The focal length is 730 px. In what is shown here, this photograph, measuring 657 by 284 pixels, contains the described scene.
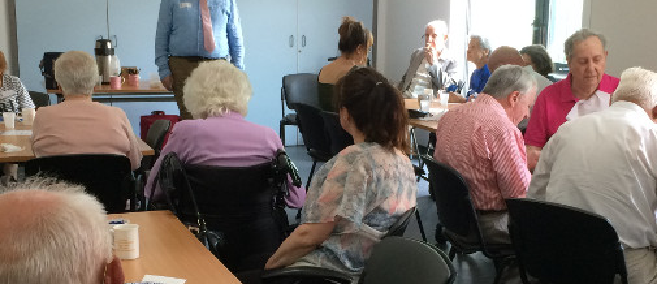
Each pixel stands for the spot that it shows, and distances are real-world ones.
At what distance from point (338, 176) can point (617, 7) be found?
11.4 ft

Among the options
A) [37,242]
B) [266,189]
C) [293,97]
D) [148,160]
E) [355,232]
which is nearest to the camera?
[37,242]

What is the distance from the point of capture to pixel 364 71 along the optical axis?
278cm

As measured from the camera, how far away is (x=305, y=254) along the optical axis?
2642mm

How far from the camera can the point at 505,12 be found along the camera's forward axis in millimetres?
7471

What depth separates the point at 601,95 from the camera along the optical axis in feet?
13.6

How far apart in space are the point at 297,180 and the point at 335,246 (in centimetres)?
56

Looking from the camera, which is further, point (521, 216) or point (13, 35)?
point (13, 35)

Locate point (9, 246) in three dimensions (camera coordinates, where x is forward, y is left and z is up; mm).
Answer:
(1042, 452, -148)

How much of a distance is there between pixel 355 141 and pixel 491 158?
0.92m

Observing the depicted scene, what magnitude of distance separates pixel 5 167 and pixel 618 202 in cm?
339

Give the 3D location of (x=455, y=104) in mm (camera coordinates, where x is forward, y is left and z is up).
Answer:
(5612, -973, 284)

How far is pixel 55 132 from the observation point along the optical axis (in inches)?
141

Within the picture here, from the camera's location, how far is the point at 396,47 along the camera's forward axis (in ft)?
28.3

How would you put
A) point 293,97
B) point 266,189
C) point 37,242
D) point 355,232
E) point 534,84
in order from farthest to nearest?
1. point 293,97
2. point 534,84
3. point 266,189
4. point 355,232
5. point 37,242

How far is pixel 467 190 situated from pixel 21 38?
573 cm

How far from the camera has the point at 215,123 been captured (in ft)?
10.2

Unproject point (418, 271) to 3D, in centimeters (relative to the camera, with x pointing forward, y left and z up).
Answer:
(210, -26, -37)

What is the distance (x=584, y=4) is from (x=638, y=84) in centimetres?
292

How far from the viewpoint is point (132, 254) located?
7.70 ft

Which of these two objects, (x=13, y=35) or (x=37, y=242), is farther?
(x=13, y=35)

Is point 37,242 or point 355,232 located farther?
point 355,232

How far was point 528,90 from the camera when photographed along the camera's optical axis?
12.1 ft
